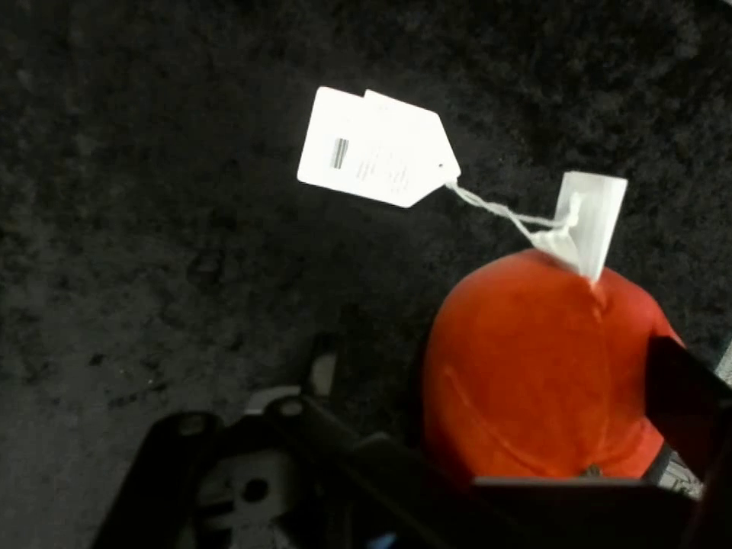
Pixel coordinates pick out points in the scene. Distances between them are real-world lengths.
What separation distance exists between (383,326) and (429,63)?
9.6cm

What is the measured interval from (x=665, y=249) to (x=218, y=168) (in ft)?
0.561

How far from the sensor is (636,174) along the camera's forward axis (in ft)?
0.689

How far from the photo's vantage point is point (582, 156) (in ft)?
0.679

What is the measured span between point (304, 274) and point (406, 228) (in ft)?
0.132

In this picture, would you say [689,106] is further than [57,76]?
Yes

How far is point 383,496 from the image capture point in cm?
8.3

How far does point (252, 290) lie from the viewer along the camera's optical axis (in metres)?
0.201

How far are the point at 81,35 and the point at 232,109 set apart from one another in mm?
52

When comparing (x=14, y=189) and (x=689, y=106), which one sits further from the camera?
(x=689, y=106)

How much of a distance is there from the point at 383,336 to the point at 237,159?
0.082 meters

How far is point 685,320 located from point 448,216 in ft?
0.349

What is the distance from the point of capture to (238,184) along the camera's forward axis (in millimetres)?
196

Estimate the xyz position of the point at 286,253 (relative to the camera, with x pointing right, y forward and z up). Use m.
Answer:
(-0.028, 0.200, 0.007)

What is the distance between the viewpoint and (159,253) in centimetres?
19.6

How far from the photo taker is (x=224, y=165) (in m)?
0.194

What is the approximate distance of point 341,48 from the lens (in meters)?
0.193

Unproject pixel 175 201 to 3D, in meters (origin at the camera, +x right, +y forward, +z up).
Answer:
(-0.065, 0.194, 0.025)

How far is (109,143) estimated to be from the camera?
190 mm

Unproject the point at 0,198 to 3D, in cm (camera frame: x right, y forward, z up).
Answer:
(-12.0, 18.8, 2.5)
